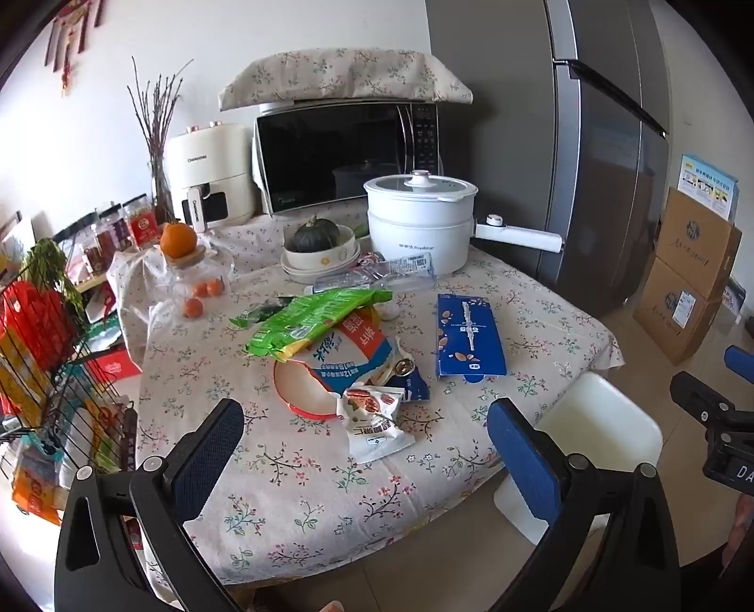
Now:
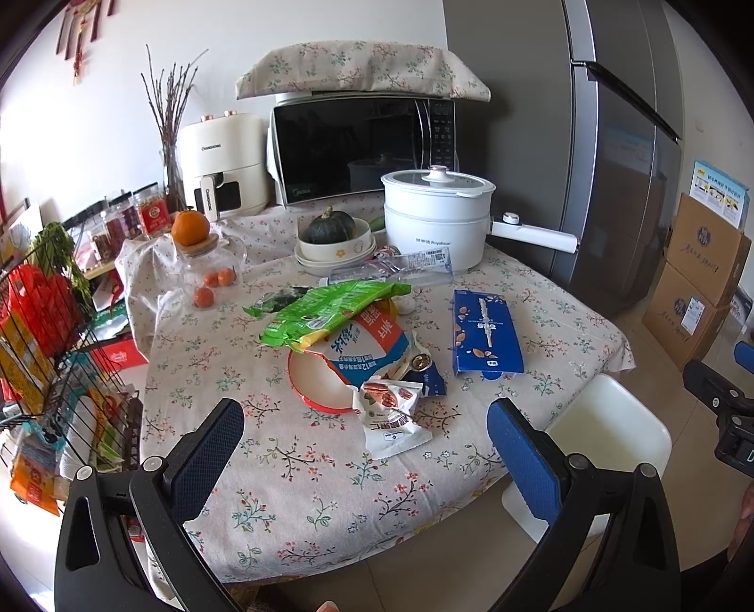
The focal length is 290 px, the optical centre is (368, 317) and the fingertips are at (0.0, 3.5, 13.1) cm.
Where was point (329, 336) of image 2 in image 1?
[311, 345]
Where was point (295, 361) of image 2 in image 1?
[280, 370]
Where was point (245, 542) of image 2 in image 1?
[237, 545]
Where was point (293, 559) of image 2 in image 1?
[283, 560]
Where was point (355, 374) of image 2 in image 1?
[337, 381]
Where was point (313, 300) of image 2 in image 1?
[297, 309]
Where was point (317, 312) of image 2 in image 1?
[301, 321]
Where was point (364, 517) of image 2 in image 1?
[350, 519]
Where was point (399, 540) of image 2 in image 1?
[389, 541]
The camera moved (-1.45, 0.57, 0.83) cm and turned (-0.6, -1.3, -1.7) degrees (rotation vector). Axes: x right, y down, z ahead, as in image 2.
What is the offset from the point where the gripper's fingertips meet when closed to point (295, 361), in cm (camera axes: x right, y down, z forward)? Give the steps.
Match in image 1: (280, 370)
Lens distortion: small
Corrected for the turn = (280, 370) rotated by (0.6, 1.3, 1.7) degrees = (286, 364)
Parallax in x = 286 − 295 = -9 px, too small to triangulate
Depth by eye ≈ 33.9 cm
Right of the camera ≈ -8.8 cm
Down from the camera ≈ 5.3 cm
Offset = (right, down, depth) − fingertips = (-8.8, 5.3, 33.9) − (0.0, 3.5, 13.1) = (-8.8, 1.8, 20.8) cm
Between the fingers? no
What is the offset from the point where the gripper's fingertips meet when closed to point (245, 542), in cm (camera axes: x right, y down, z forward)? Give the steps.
Match in image 1: (237, 545)
Lens distortion: too large to triangulate
Depth by eye ≈ 19.8 cm
Right of the camera ≈ -11.9 cm
Down from the camera ≈ 21.7 cm
Offset = (right, down, depth) − fingertips = (-11.9, 21.7, 19.8) − (0.0, 3.5, 13.1) = (-11.9, 18.2, 6.7) cm
Between the fingers? no
